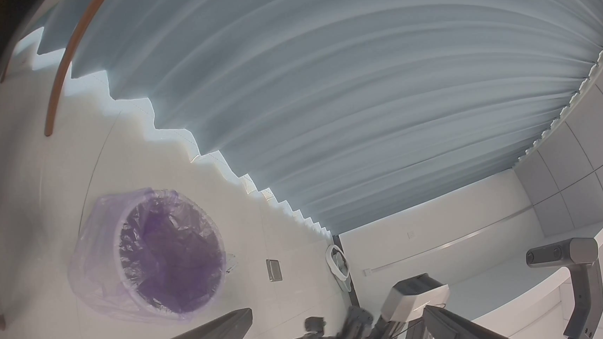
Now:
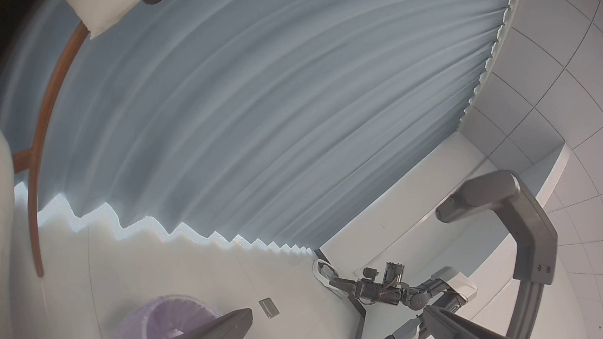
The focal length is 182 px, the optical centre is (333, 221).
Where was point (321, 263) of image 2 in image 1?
[335, 250]
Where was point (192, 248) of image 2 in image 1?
[219, 181]
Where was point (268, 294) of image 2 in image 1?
[277, 257]
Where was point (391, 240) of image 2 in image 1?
[411, 253]
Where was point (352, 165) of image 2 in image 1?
[407, 159]
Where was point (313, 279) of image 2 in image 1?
[323, 262]
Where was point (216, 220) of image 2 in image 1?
[253, 162]
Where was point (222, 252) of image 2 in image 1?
[248, 199]
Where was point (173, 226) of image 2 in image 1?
[208, 150]
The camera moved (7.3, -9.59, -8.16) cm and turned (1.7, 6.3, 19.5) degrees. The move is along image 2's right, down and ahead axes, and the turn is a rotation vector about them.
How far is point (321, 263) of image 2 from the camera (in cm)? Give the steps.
Match in image 1: (335, 250)
Lens distortion: small
Without the rotation = (335, 250) rotated by (-1.7, -6.3, -19.5) degrees = (326, 257)
Parallax in y = 257 - 263 = -6 px, too small to triangulate
Depth by eye ≈ 214.4 cm
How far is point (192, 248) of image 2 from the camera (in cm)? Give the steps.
Match in image 1: (219, 181)
Lens distortion: too large to triangulate
Depth by eye ≈ 75.2 cm
